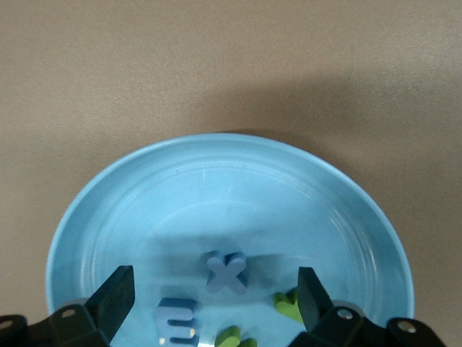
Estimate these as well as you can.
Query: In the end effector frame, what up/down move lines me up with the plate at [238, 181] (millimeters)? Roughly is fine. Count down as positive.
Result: -60
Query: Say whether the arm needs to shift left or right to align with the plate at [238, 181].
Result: right
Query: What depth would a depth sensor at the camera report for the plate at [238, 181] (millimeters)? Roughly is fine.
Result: 156
